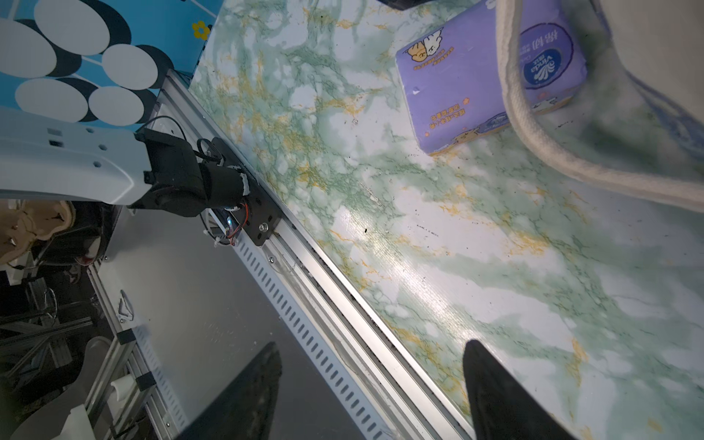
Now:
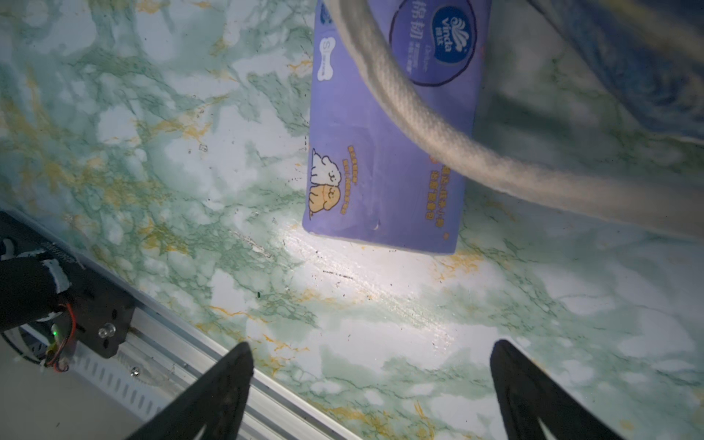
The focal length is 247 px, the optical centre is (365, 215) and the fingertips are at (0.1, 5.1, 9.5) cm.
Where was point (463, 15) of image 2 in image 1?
[558, 55]
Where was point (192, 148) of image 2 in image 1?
[347, 121]
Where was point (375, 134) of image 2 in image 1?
[477, 127]
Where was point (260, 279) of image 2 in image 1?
[370, 219]
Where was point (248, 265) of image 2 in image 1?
[364, 208]
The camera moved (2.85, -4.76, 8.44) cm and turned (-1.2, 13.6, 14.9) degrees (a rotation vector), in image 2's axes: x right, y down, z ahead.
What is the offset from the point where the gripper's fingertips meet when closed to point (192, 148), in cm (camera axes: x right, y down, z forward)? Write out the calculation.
In image 1: (347, 121)
Lens distortion: small
Corrected for the turn = (347, 121) rotated by (1.2, -13.6, -14.9) degrees = (260, 126)
Shift in x = 260 − 192 = 68 px
Pixels from centre = 260 − 365 = -105 px
Depth = (focal length × move right − pixels from centre × move ahead) ÷ shift = (247 × 2.85 − (-105) × 8.44) ÷ 68 = (703.95 − (-886.2)) ÷ 68 = 1590.15 ÷ 68 = 23.4 cm
Right of the camera ≈ -16.6 cm
Down from the camera ≈ -5.9 cm
Offset = (right, down, depth) − fingertips = (-16.6, -5.9, 23.4) − (0.1, 5.1, 9.5) = (-16.7, -11.0, 13.9) cm
Would the fingertips close on that exact spot? no
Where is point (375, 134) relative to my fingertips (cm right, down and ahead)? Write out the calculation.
In image 1: (477, 127)
Lens distortion: small, but non-square pixels can throw off triangulation
Estimated depth ≈ 13.9 cm
Right of the camera ≈ 0.5 cm
Down from the camera ≈ -4.3 cm
Offset = (right, down, depth) − fingertips = (0.5, -4.3, 13.9) − (0.1, 5.1, 9.5) = (0.4, -9.4, 4.4) cm
Would the fingertips close on that exact spot? no
